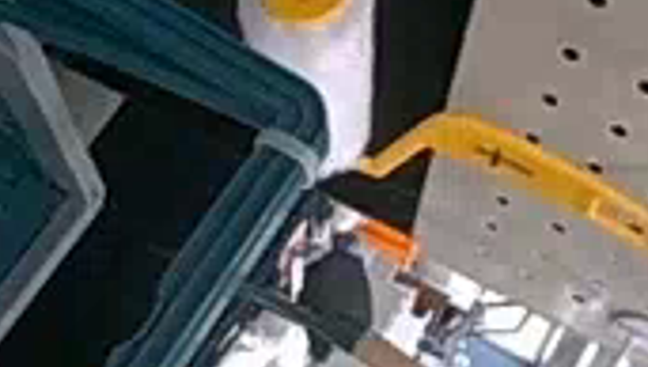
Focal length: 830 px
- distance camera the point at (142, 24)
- Depth: 20.3cm.
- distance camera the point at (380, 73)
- Depth: 41.0cm.
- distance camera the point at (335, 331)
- Depth: 43.6cm.
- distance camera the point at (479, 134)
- Depth: 28.4cm.
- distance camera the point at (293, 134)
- Depth: 19.4cm.
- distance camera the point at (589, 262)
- Depth: 41.5cm.
